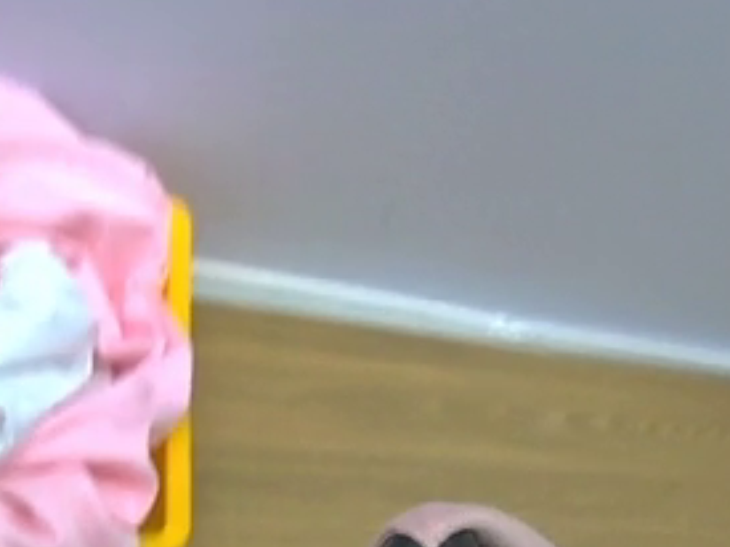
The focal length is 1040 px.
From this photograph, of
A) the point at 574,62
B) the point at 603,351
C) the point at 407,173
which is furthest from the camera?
the point at 603,351

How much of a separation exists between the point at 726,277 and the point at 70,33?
469 mm

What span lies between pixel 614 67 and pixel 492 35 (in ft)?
0.259

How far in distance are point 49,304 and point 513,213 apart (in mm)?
315

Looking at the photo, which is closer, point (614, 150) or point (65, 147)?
point (65, 147)

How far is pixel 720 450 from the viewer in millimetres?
723

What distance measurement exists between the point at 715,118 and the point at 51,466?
17.60 inches

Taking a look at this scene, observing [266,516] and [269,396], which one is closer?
[266,516]

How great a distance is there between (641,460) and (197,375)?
30.3 centimetres

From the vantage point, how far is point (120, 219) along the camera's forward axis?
1.972 feet

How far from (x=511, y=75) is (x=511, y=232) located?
0.122 m

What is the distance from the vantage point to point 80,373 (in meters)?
0.521

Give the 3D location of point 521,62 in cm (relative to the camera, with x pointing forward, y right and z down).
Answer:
(62.5, 9.3, -12.2)

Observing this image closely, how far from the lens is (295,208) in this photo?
0.690 metres

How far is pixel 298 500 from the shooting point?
59.4cm

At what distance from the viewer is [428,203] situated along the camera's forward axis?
27.31 inches

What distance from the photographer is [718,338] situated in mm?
798

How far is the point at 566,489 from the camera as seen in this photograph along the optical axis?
656 millimetres

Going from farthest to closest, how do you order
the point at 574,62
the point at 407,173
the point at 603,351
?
the point at 603,351 → the point at 407,173 → the point at 574,62

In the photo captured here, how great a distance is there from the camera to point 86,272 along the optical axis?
0.579 metres

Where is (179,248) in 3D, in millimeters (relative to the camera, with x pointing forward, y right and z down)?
(622, -106, -13)

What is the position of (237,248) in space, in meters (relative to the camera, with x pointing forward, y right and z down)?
(0.710, -0.083, -0.015)

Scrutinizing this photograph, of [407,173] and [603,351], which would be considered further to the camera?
[603,351]
